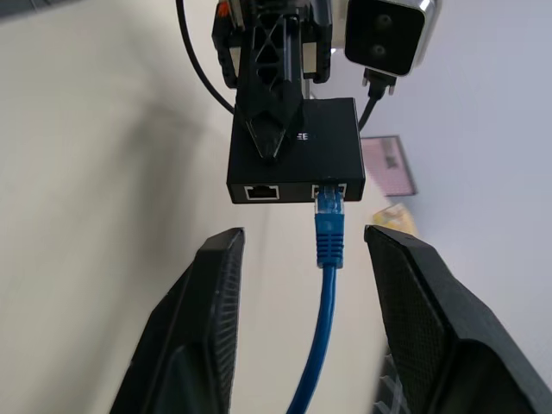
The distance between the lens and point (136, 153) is 23 cm.
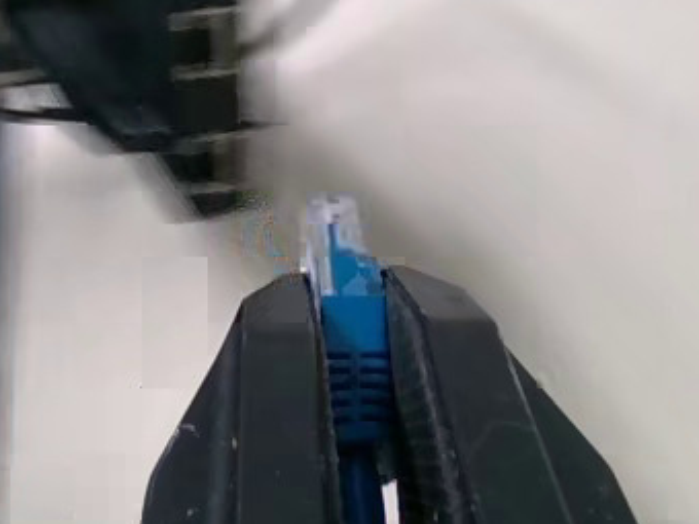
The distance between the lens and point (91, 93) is 17 cm.
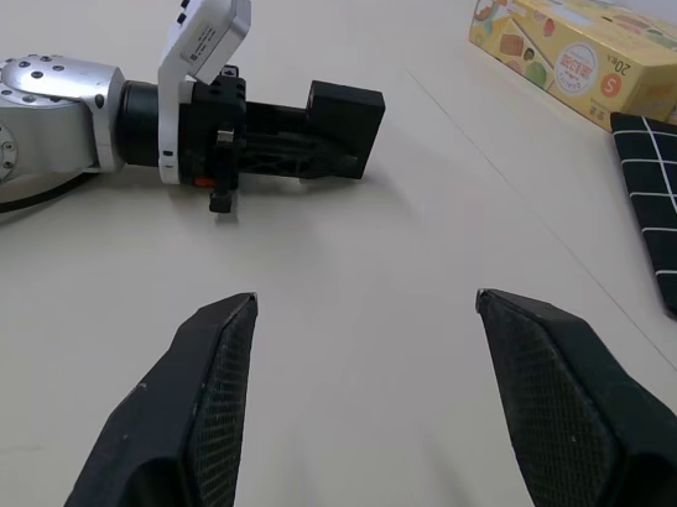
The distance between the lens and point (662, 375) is 24 cm.
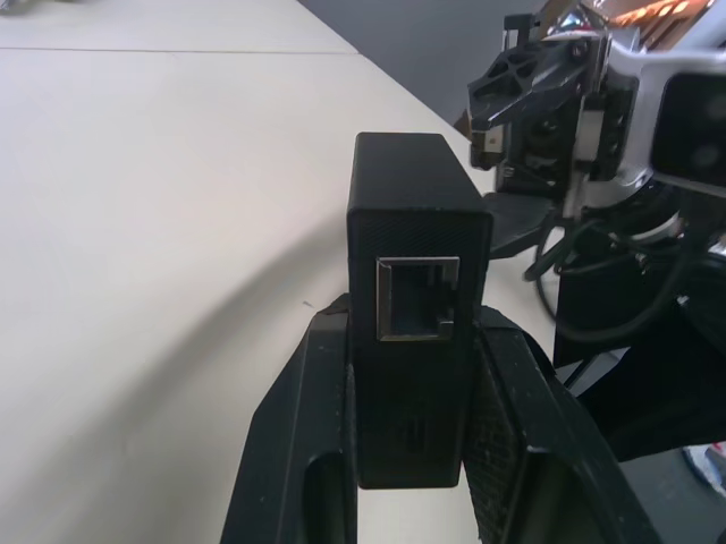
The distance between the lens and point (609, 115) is 17 cm.
